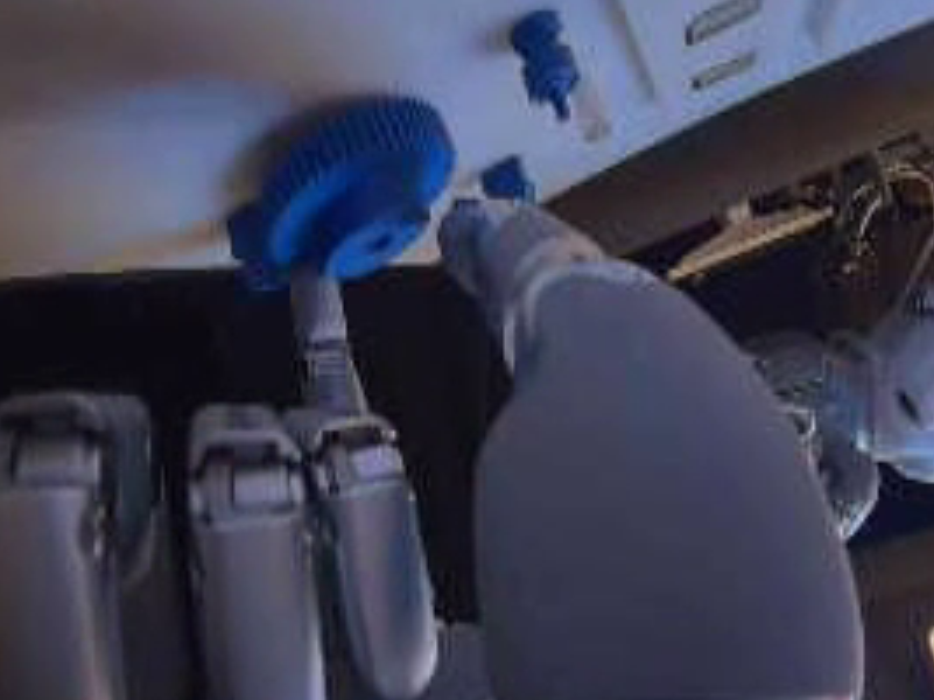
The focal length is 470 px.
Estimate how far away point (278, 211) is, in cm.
12.2
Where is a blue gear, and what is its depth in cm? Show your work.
Pixel: (355, 187)
Endpoints: (259, 286), (435, 110)
Span in pixels = sqrt((435 - 259)^2 + (286 - 110)^2) = 249 px
Physical span: about 7.2 cm
Depth = focal length * physical span / span in pixels = 470 * 7.2 / 249 = 13.6 cm
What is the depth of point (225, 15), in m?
0.071
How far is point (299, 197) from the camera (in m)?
0.119
